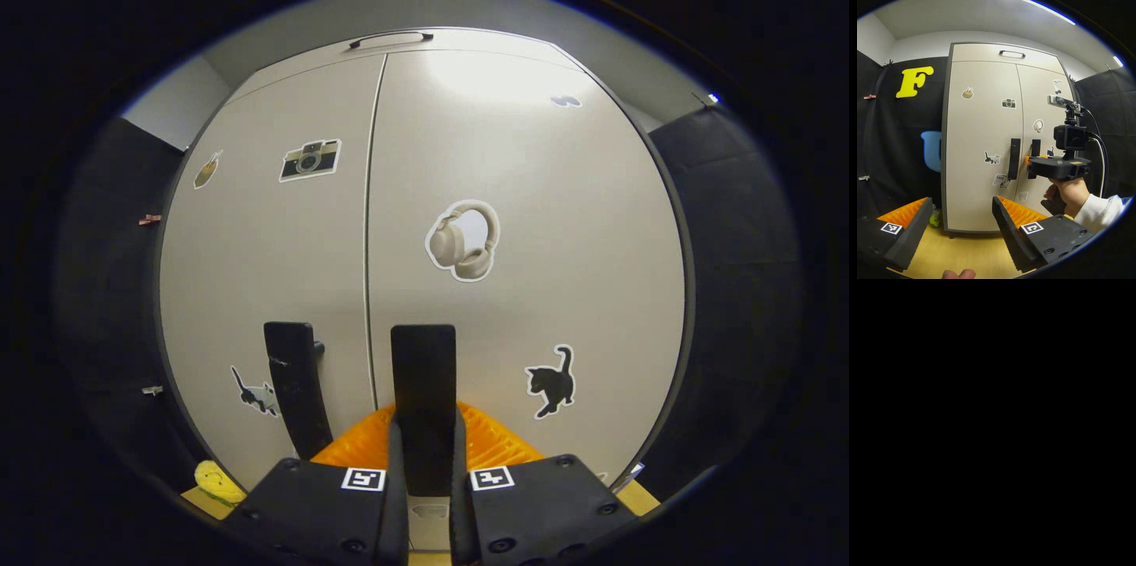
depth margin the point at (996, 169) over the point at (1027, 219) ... 32.8cm
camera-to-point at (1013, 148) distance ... 38.8cm
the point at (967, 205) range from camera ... 41.0cm
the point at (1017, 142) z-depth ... 38.8cm
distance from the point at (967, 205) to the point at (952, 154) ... 23.9cm
